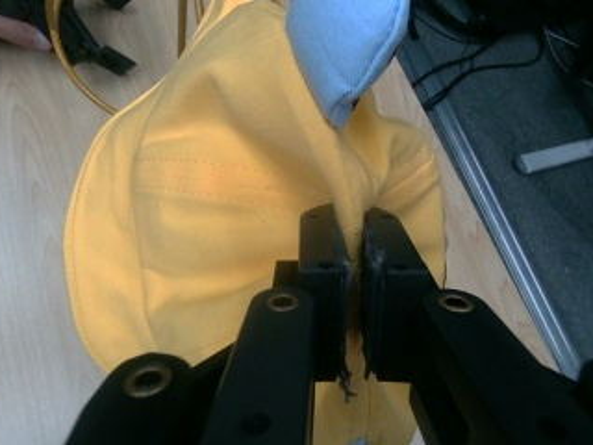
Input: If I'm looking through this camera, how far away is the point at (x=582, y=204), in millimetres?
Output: ~1443 millimetres
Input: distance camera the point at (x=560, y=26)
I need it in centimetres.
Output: ~177.1 centimetres
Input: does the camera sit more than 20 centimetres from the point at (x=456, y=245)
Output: Yep
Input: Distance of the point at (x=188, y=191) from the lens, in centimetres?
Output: ~14.1 centimetres
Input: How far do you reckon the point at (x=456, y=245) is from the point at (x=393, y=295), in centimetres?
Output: ~45.5 centimetres
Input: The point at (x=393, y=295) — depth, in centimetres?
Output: ~7.8 centimetres
